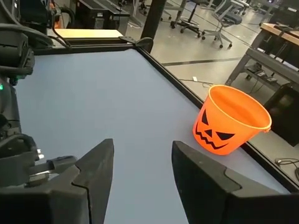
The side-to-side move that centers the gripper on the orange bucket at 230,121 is 0.205 m to the right.
